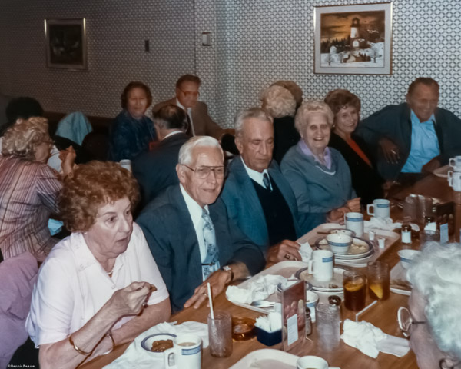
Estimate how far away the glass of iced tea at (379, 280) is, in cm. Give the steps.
Opposite edges: (378, 260), (378, 300)
Real size ≈ 15.9 cm
Size in the image = 300 − 260 = 40 px
Focal length ≈ 560 px
Depth = focal length × real size ÷ size in the image = 560 × 15.9 ÷ 40 = 222.6 cm
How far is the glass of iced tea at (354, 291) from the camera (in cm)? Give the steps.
Opposite edges: (354, 270), (354, 311)
Real size ≈ 15.8 cm
Size in the image = 311 − 270 = 41 px
Depth = focal length × real size ÷ size in the image = 560 × 15.8 ÷ 41 = 215.8 cm
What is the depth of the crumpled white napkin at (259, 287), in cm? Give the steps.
Opposite edges: (226, 298), (286, 279)
Real size ≈ 25.2 cm
Size in the image = √((286 − 226)² + (298 − 279)²) = 63 px
Depth = focal length × real size ÷ size in the image = 560 × 25.2 ÷ 63 = 224.0 cm
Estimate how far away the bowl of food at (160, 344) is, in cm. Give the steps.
Opposite edges: (140, 343), (176, 336)
Real size ≈ 12.1 cm
Size in the image = √((176 − 140)² + (343 − 336)²) = 37 px
Depth = focal length × real size ÷ size in the image = 560 × 12.1 ÷ 37 = 183.1 cm
